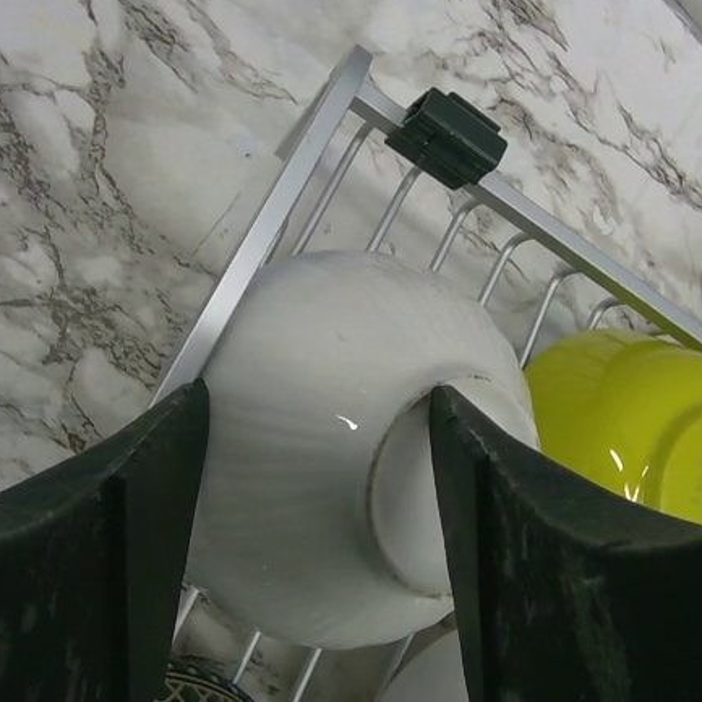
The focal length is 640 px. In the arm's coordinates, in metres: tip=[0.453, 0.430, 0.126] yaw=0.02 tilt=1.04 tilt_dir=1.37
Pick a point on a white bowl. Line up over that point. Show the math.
White bowl: pixel (316, 547)
Spot straight below the gripper: (320, 400)
Error right in the picture ≈ -0.002 m
Error up in the picture ≈ -0.034 m
Picture right, in the arm's axes = (cos(yaw), sin(yaw)) = (cos(0.02), sin(0.02)) = (1.000, 0.020)
Picture up, in the arm's axes = (-sin(yaw), cos(yaw)) = (-0.020, 1.000)
Move = error right × picture right + error up × picture up = -0.002 × (1.000, 0.020) + (-0.034) × (-0.020, 1.000) = (-0.001, -0.034) m
New position = tip + move = (0.453, 0.430) + (-0.001, -0.034) = (0.452, 0.396) m
Length of the move = √((-0.001)² + (-0.034)²) = 0.034 m
Lined up before moving (within 0.02 m)? 0.034 ≥ 0.02, so no
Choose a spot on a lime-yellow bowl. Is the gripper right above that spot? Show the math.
Lime-yellow bowl: pixel (649, 417)
Spot straight below the gripper: (320, 400)
Error right in the picture ≈ 0.111 m
Error up in the picture ≈ -0.008 m
Picture right, in the arm's axes = (cos(yaw), sin(yaw)) = (cos(0.02), sin(0.02)) = (1.000, 0.020)
Picture up, in the arm's axes = (-sin(yaw), cos(yaw)) = (-0.020, 1.000)
Move = error right × picture right + error up × picture up = 0.111 × (1.000, 0.020) + (-0.008) × (-0.020, 1.000) = (0.111, -0.006) m
New position = tip + move = (0.453, 0.430) + (0.111, -0.006) = (0.564, 0.424) m
Length of the move = √(0.111² + (-0.006)²) = 0.111 m
Lined up (within 0.02 m)? 0.111 ≥ 0.02, so no
